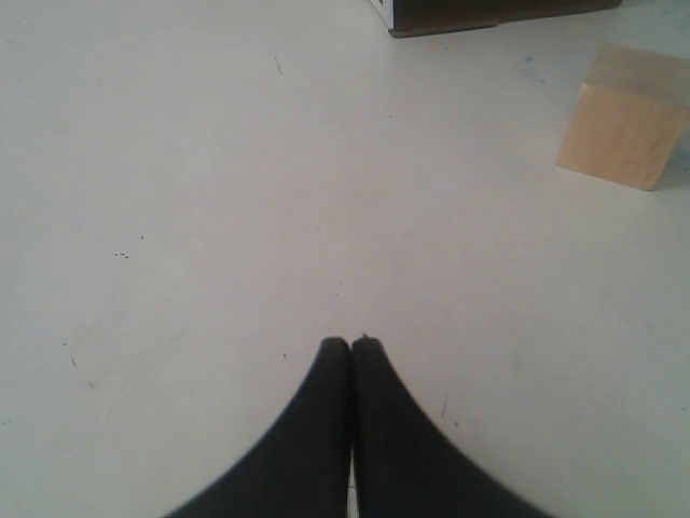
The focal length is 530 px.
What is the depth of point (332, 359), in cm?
10.3
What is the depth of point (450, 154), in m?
0.344
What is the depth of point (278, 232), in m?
0.292
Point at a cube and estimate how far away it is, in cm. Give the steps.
Position in the image: (628, 132)
Opposite edges: (609, 179), (651, 52)
Apparent size = √((651 - 609)² + (179 - 52)²) = 134 px
Physical size ≈ 7.8 cm
Distance = focal length × physical size / apparent size = 530 × 7.8 / 134 = 30.9 cm
